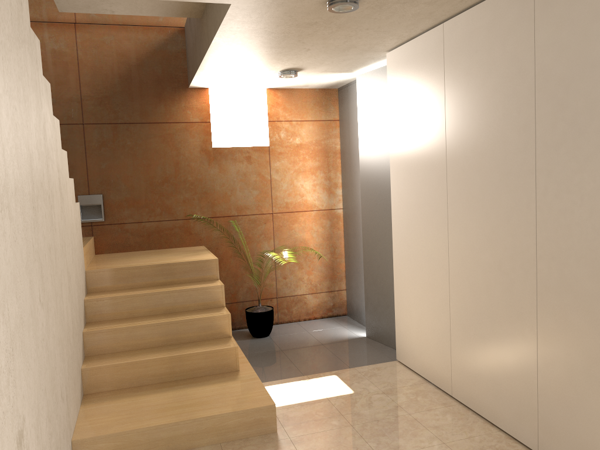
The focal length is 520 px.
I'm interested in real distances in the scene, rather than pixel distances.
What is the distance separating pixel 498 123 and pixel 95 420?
2.88 metres

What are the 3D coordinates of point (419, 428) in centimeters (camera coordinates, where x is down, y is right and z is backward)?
(123, 73, -314)

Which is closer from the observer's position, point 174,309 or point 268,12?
point 268,12

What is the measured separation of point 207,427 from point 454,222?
6.49ft

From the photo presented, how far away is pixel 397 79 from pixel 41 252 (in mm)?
2766

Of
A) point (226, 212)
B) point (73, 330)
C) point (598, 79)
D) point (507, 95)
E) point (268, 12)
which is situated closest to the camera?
point (598, 79)

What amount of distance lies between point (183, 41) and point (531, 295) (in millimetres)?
4035

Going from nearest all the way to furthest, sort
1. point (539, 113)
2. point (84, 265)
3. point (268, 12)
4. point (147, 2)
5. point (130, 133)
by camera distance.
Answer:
1. point (539, 113)
2. point (268, 12)
3. point (147, 2)
4. point (84, 265)
5. point (130, 133)

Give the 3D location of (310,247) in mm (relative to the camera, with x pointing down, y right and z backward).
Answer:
(248, 113, -5705)

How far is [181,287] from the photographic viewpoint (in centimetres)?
416

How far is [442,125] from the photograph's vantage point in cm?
341

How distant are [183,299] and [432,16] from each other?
2.71 m

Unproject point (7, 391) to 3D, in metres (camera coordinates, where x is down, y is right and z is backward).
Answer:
(0.53, -0.94, -1.66)

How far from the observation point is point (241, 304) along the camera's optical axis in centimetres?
552

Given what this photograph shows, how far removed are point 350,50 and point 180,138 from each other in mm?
2055

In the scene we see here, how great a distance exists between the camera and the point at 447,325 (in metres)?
3.53

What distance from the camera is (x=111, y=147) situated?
16.5 feet

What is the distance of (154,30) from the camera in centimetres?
507

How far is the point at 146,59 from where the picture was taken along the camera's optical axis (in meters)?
5.07

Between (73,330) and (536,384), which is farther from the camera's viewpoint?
(73,330)

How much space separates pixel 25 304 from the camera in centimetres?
200

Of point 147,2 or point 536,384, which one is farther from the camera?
point 147,2

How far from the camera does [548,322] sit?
2633mm
